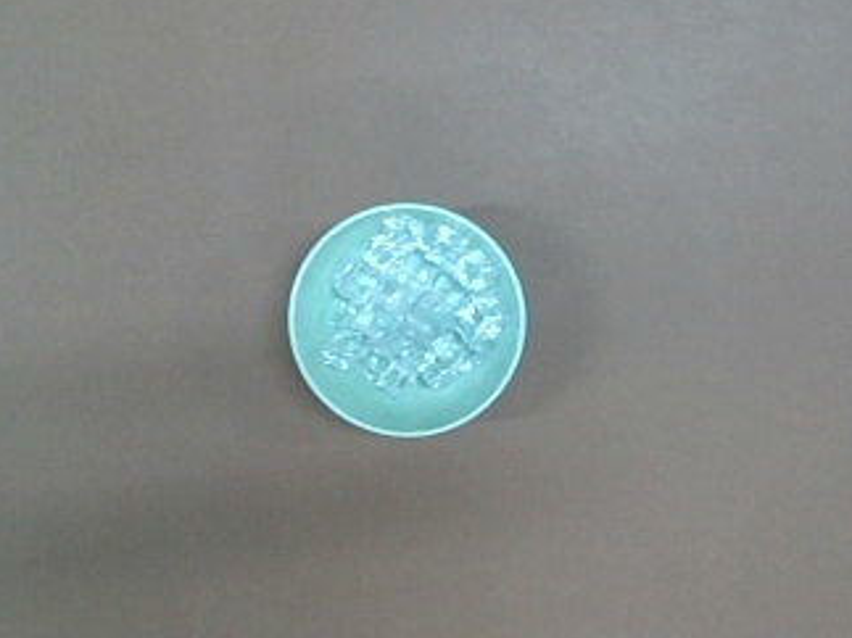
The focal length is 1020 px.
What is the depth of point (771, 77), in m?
0.624
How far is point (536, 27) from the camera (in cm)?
61.2
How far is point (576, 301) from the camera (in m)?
0.636
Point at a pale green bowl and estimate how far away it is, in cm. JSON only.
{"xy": [423, 412], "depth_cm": 60.7}
